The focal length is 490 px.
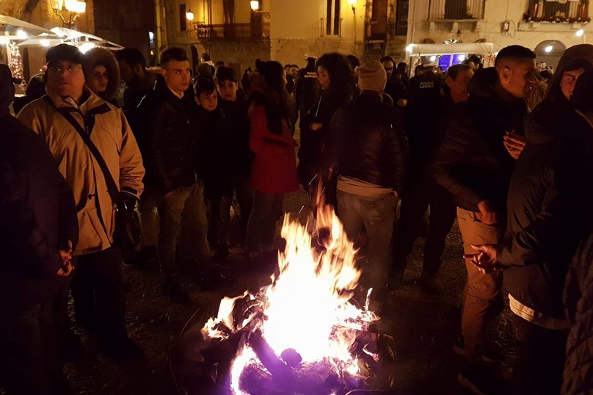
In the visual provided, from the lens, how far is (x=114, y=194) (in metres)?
4.03

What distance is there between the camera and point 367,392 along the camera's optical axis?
10.6ft

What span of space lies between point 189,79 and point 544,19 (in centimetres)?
2491

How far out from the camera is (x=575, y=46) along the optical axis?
4435mm

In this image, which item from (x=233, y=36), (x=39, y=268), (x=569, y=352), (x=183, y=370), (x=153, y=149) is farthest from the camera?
(x=233, y=36)

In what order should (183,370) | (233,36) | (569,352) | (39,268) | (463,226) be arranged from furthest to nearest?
(233,36)
(463,226)
(183,370)
(39,268)
(569,352)

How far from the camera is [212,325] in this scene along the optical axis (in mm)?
3806

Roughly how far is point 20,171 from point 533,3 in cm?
2724

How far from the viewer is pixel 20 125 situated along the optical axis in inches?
111

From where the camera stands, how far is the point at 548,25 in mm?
24721

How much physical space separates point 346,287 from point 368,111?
5.38 ft

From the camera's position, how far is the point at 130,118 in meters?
5.20

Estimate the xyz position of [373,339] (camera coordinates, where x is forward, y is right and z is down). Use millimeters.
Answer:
(3718, 585, 1082)

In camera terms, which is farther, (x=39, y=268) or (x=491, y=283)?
(x=491, y=283)

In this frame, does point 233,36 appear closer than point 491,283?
No

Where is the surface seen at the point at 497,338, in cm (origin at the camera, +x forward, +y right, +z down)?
(461, 192, 135)

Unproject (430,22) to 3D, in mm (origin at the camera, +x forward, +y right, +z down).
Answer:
(25638, 7039, -9192)

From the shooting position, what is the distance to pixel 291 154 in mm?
6194

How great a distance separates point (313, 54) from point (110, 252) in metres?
31.3

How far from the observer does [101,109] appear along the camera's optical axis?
3956 mm

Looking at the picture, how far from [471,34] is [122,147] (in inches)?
994

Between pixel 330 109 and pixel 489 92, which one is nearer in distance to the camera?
pixel 489 92

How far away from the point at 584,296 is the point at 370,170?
121 inches
